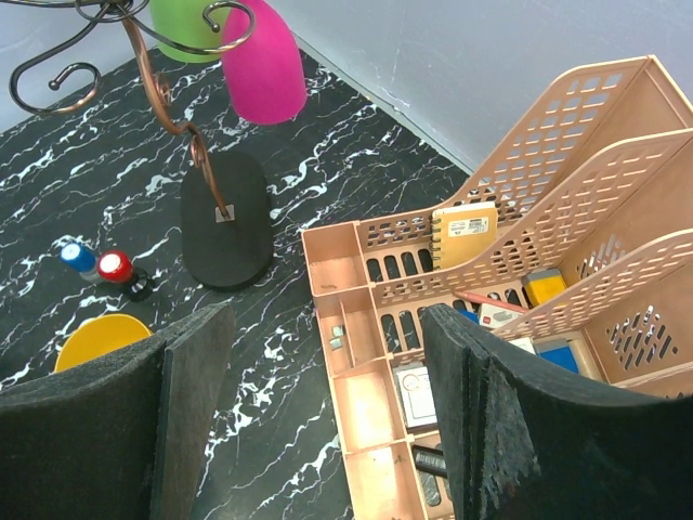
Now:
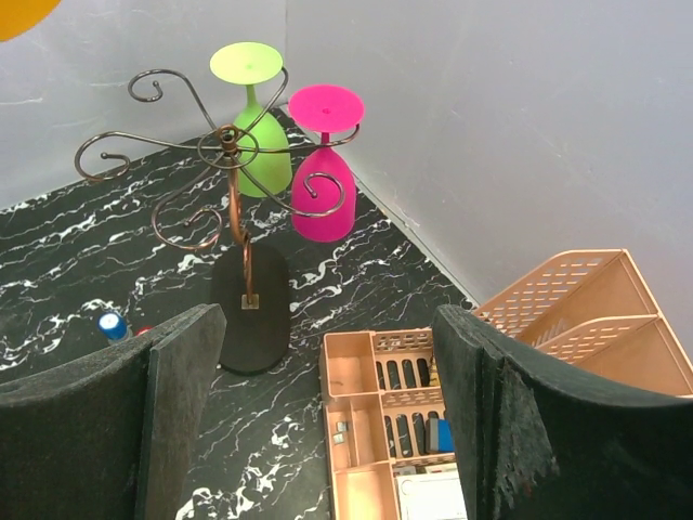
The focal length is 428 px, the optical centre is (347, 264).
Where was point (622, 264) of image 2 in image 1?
[649, 77]
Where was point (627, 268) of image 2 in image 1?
[657, 80]
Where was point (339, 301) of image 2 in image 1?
[325, 201]
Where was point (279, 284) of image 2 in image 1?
[256, 191]
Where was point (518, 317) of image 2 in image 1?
[527, 182]
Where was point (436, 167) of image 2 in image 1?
[415, 23]
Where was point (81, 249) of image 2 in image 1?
[43, 187]
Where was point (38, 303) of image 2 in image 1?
[7, 248]
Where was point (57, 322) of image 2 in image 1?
[29, 264]
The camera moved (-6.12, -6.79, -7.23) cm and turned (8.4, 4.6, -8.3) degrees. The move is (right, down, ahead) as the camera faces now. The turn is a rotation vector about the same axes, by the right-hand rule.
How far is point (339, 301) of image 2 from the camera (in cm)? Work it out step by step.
Match in image 1: (325, 201)
Lens distortion: small
With the camera's turn undone = (325, 201) rotated by (-8.4, -4.6, 8.3) degrees = (296, 259)
Parallax in x = 296 - 339 = -43 px
Pixels from centre = 296 - 347 = -51 px
Depth = (focal length * move right - pixels from centre * move ahead) / parallax = (428 * (-6.12) - (-51) * (-7.23)) / (-43) = (-2619.36 - 368.73) / (-43) = -2988.09 / (-43) = 69.5 cm
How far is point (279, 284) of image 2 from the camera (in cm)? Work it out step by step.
Match in image 1: (256, 191)
Lens distortion: small
With the camera's turn undone = (256, 191) rotated by (-8.4, -4.6, 8.3) degrees = (228, 239)
Parallax in x = 228 - 279 = -51 px
Pixels from centre = 228 - 347 = -119 px
Depth = (focal length * move right - pixels from centre * move ahead) / parallax = (428 * (-6.12) - (-119) * (-7.23)) / (-51) = (-2619.36 - 860.37) / (-51) = -3479.73 / (-51) = 68.2 cm
